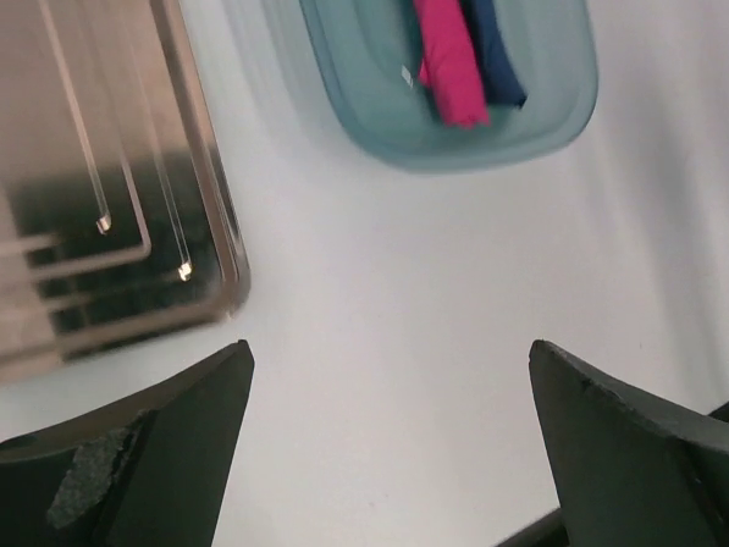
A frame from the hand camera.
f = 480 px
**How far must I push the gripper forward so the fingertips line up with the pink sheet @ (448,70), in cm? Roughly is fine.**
33 cm

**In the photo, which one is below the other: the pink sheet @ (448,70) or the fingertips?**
the fingertips

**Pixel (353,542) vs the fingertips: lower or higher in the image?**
lower

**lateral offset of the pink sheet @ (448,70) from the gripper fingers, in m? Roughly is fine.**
right by 0.05 m

